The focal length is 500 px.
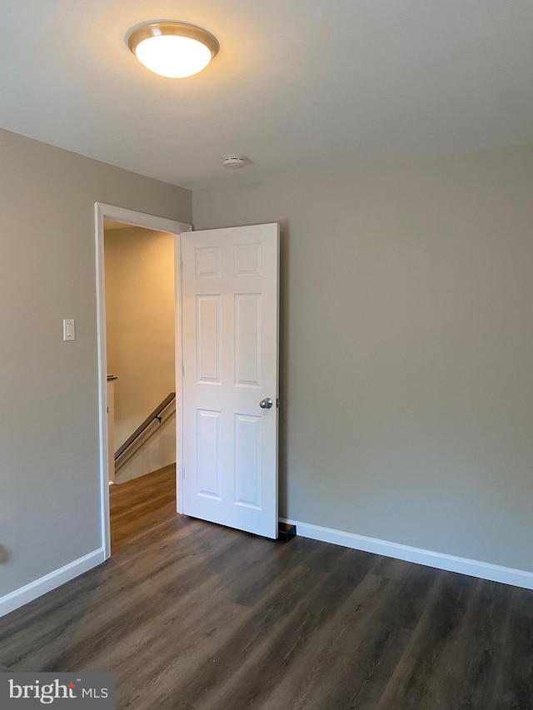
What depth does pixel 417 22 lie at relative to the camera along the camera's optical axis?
4.98 ft

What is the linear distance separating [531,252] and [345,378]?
4.17 feet

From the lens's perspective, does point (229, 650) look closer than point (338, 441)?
Yes

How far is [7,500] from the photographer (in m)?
2.52

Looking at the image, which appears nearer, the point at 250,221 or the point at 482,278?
the point at 482,278

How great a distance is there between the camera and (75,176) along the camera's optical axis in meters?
2.79

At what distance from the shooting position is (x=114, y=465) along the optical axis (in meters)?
4.89

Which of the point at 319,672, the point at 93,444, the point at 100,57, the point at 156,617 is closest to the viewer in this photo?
the point at 100,57

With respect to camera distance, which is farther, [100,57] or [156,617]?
[156,617]

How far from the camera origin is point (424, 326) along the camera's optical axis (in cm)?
295

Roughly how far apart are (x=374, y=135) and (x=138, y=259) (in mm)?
3321

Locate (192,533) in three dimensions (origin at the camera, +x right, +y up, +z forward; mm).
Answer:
(-515, -1252, 3482)

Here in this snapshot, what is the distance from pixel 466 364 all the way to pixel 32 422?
7.86 feet

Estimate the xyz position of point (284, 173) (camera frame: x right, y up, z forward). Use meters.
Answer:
(0.12, 1.19, 3.26)

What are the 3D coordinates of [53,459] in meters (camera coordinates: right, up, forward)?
(-1.17, -0.57, 2.75)

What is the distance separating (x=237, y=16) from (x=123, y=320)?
4251mm

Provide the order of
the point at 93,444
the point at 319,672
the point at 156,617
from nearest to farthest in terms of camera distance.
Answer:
the point at 319,672
the point at 156,617
the point at 93,444

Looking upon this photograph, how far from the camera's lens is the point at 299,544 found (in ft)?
10.9

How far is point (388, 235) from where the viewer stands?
9.92 ft

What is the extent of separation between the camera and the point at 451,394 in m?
2.89

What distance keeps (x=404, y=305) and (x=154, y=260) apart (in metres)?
3.01

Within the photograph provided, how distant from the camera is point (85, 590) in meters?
2.75

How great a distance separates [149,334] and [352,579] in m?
3.34
